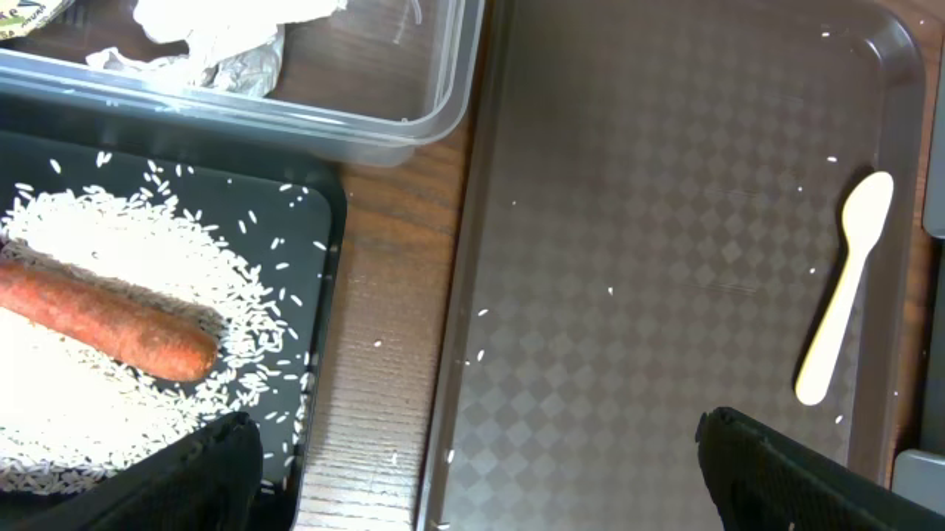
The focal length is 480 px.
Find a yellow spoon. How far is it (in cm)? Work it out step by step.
Pixel: (845, 288)
Edges: (801, 401), (877, 173)
Apparent size = sqrt((877 - 801)**2 + (401 - 173)**2) = 240 px
Actual size ~ 16.1 cm
Depth = focal length * actual size / apparent size = 480 * 16.1 / 240 = 32.2 cm
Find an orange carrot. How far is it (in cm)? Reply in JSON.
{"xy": [111, 316], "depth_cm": 21.1}
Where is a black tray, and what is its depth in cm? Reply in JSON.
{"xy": [303, 221], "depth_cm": 25.2}
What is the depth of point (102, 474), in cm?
23.1
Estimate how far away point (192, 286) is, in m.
0.240
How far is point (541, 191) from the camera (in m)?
0.279
